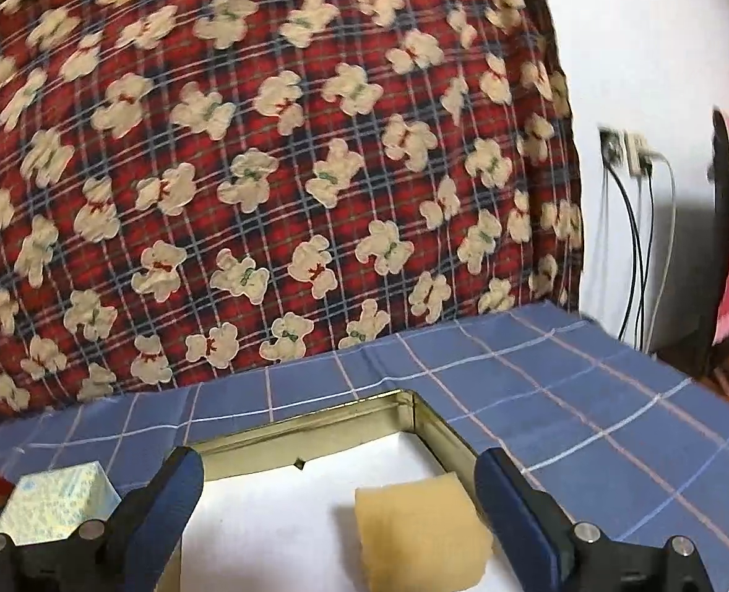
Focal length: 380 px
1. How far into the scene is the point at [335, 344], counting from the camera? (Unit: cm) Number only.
50.8
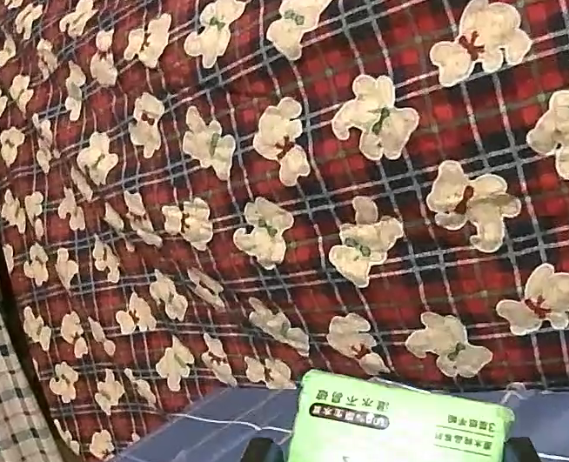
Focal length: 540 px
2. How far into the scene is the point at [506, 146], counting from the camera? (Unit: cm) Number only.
35.7
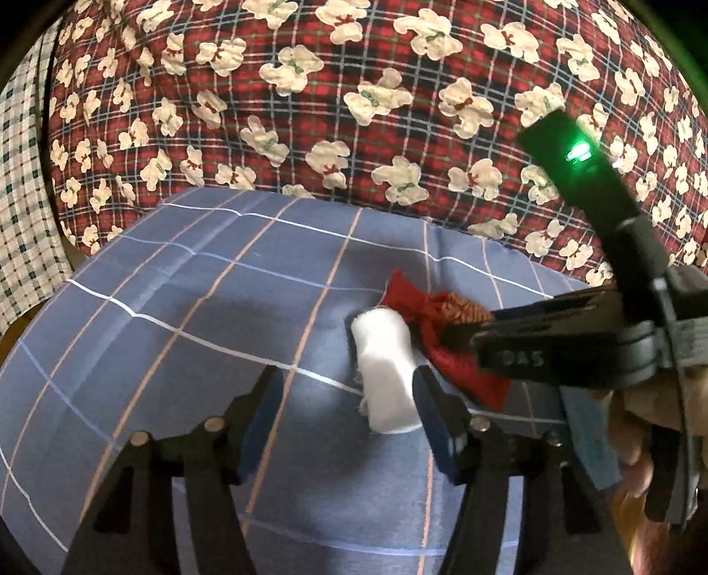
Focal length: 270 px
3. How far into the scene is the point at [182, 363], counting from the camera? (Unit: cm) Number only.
14.8
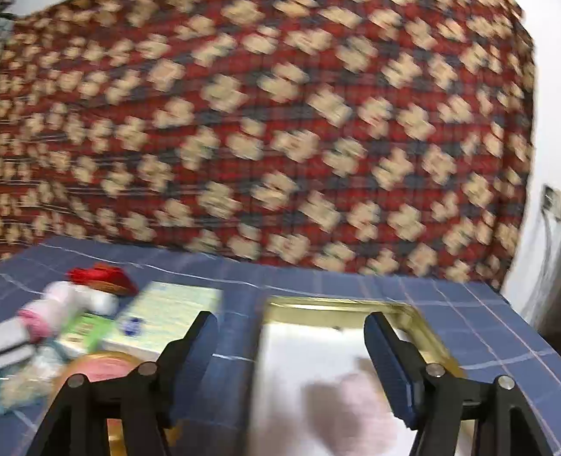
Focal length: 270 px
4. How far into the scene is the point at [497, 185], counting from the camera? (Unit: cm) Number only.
46.8
